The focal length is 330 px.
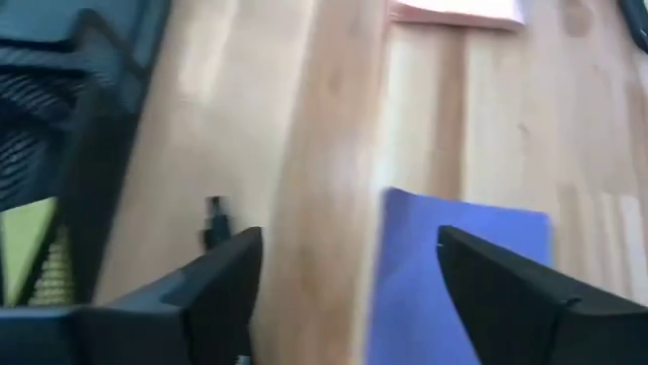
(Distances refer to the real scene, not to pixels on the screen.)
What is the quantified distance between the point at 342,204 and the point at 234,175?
0.174 ft

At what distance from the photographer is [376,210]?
0.503 feet

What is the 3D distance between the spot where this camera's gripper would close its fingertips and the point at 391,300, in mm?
48

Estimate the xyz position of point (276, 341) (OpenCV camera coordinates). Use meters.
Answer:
(-0.020, 0.064, 0.135)

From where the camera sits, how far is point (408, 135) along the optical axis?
0.166 meters

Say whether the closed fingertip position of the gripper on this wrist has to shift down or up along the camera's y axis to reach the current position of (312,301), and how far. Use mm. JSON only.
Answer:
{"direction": "down", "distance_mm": 31}

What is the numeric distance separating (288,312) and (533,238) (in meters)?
0.117

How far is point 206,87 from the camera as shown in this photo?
17.0cm

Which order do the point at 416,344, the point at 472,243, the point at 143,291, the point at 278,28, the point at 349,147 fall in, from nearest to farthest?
the point at 143,291 → the point at 472,243 → the point at 416,344 → the point at 349,147 → the point at 278,28

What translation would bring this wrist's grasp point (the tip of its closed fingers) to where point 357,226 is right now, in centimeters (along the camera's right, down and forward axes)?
(0.4, 0.0, 4.1)

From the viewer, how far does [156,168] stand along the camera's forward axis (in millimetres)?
156

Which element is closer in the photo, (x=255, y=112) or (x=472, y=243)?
(x=472, y=243)

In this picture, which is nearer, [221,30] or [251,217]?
[251,217]

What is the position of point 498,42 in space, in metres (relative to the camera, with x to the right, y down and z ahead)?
(0.098, -0.082, 0.186)

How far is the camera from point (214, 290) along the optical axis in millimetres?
68

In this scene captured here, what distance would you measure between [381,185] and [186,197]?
91mm

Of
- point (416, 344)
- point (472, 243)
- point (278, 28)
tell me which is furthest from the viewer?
point (278, 28)

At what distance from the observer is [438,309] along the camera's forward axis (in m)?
0.141

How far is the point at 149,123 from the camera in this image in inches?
6.42

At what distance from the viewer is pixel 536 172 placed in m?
0.162

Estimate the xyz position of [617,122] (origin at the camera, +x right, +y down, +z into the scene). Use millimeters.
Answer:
(155, -34, 173)

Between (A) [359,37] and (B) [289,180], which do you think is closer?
(B) [289,180]

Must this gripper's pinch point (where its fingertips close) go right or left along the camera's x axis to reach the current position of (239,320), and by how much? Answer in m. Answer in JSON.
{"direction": "left", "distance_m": 0.032}

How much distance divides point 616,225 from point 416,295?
0.342 feet

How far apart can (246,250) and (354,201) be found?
0.077 metres

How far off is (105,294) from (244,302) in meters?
0.090

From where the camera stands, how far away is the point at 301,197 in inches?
6.06
